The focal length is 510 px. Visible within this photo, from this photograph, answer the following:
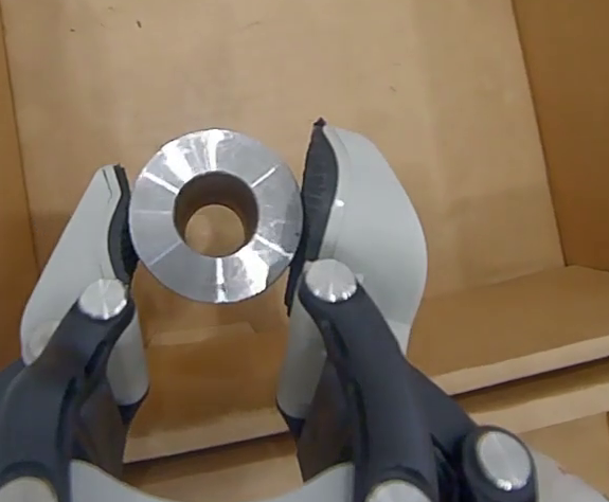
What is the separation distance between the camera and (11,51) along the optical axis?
0.16m

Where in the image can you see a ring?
[257, 265]

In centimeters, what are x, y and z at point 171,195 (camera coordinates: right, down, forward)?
(-3.0, -1.2, 10.8)

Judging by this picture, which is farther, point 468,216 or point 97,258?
point 468,216

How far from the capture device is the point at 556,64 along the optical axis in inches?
7.56

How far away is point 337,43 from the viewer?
0.19 m

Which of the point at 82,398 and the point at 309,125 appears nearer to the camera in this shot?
the point at 82,398

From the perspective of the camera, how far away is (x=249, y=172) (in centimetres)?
11.2

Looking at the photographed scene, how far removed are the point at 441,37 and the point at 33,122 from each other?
0.525 feet

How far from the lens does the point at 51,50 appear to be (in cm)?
16.6

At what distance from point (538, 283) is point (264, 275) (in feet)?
0.43

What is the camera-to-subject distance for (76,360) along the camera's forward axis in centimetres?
7.7

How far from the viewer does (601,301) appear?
0.17 metres

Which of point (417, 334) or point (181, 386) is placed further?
point (417, 334)

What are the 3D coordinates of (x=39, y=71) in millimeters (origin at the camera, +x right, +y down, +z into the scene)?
(-97, -64, 166)

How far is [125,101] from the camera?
17.3 cm

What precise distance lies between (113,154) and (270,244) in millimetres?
94

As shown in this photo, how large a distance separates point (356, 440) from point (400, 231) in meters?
0.04
